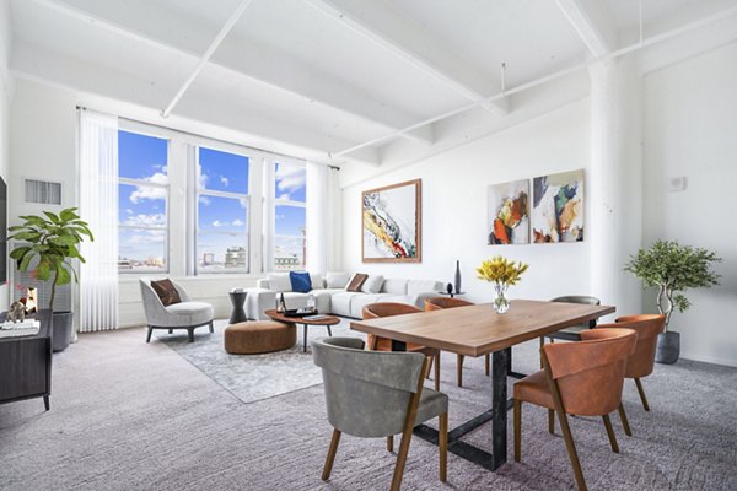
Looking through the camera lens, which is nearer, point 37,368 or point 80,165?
point 37,368

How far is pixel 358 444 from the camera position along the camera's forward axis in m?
2.26

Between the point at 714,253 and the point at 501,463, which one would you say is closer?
the point at 501,463

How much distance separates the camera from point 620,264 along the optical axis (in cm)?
441

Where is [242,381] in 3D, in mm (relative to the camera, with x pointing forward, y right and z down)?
(3449, -1192, 1285)

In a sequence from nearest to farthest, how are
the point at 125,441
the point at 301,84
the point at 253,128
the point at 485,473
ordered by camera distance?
the point at 485,473
the point at 125,441
the point at 301,84
the point at 253,128

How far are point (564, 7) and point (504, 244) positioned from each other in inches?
133

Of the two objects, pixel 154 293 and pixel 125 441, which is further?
pixel 154 293

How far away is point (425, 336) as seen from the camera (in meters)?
1.88

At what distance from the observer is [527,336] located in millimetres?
1978

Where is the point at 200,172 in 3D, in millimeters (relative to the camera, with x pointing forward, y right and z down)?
(7348, -3383, -1475)

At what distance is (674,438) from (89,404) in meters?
4.23

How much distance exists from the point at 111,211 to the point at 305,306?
3.60 metres

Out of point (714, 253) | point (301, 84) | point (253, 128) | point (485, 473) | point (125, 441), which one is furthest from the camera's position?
point (253, 128)

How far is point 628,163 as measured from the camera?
175 inches

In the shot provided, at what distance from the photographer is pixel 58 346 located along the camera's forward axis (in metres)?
4.50

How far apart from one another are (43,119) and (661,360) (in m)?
8.55

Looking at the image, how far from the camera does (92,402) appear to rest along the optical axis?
2965 mm

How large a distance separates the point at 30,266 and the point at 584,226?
7.53 meters

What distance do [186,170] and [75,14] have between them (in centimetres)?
390

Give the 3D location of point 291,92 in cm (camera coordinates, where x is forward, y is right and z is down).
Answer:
(482, -102, -203)

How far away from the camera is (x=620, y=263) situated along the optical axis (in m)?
4.41

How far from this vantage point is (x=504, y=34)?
429 centimetres
